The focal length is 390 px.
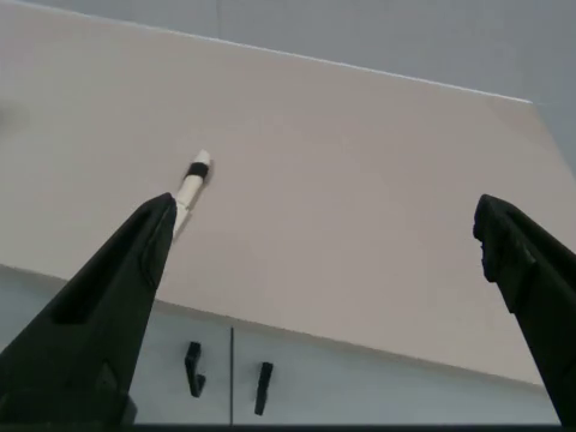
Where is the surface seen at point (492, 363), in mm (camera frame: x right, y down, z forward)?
(184, 132, 345)

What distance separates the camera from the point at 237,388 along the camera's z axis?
48.7 centimetres

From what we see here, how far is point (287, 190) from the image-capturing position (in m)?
0.473

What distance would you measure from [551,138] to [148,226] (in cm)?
73.7

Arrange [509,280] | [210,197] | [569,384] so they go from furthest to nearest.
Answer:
[210,197] → [509,280] → [569,384]

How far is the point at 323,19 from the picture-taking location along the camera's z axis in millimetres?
714

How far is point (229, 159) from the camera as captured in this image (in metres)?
0.501

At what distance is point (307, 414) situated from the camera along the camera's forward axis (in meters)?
0.502

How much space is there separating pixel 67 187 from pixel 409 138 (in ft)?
1.502

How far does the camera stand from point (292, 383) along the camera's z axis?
0.442 metres

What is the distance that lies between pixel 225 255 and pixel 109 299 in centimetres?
31.8

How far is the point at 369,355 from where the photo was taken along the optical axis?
35.3 cm

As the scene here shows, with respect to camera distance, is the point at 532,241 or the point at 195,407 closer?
the point at 532,241

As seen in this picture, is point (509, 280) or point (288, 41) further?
point (288, 41)

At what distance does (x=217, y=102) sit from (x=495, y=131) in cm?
45.0

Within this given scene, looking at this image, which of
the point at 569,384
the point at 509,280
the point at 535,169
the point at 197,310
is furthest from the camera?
the point at 535,169

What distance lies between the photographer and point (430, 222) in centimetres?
46.0

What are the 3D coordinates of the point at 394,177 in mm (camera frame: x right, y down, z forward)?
(140, -51, 513)

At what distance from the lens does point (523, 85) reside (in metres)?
0.743

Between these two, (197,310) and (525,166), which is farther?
(525,166)

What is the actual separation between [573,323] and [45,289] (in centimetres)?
42.3

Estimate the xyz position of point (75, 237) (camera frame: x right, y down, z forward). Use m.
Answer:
(-0.209, 0.021, 0.391)

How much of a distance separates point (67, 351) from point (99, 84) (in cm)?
61.7
